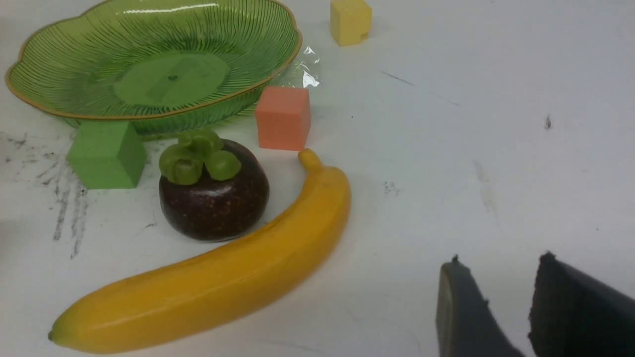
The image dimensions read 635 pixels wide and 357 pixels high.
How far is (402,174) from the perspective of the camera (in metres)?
0.329

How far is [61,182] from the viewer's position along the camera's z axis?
0.332 metres

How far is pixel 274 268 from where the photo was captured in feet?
0.771

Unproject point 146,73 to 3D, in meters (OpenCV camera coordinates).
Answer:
(-0.177, -0.111, 0.441)

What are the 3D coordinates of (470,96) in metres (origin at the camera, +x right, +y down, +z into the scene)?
(0.126, -0.079, 0.399)

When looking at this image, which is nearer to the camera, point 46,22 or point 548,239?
point 548,239

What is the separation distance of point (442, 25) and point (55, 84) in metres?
0.395

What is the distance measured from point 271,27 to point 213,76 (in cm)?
7.9

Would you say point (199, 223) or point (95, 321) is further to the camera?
point (199, 223)

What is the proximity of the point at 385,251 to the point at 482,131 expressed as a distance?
149mm

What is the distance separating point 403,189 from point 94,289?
0.676 feet

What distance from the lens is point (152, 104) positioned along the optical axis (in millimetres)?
399

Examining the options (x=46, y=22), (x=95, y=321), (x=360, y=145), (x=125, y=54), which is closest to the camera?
(x=95, y=321)

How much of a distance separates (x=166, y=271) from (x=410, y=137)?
0.700 ft

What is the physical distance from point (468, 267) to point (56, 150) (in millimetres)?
322

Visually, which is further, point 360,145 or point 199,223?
point 360,145

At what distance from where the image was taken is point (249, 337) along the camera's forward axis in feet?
0.787

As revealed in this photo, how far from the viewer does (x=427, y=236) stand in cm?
28.6

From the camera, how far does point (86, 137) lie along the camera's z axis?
0.310m

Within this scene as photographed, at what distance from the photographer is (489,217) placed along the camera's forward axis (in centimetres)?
29.6

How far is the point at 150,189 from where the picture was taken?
0.325 m

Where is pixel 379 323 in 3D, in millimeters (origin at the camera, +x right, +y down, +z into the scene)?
(28, 74, 244)

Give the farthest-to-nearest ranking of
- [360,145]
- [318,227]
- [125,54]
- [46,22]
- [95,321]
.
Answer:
[46,22] > [125,54] > [360,145] > [318,227] > [95,321]
